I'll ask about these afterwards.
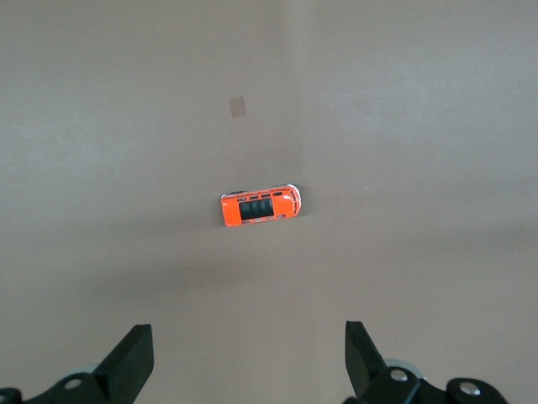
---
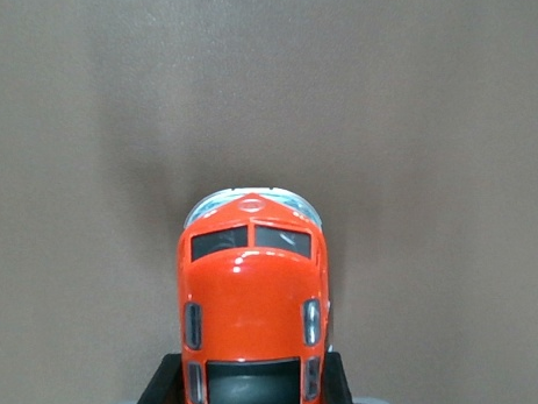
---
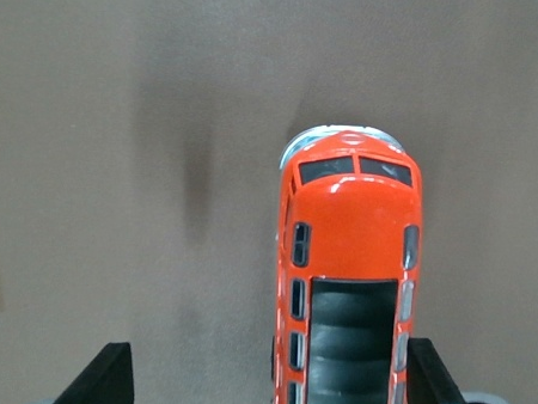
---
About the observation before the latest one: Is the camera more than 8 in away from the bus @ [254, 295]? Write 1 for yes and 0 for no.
0

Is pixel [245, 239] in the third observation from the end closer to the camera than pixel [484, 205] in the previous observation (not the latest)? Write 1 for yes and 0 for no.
0

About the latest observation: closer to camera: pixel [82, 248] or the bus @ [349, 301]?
the bus @ [349, 301]

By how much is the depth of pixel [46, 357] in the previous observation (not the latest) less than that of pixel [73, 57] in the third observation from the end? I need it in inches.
12.8 in

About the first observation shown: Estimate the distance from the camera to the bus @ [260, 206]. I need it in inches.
~19.2 in

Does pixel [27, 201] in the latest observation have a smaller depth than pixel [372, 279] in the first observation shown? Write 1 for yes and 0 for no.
1

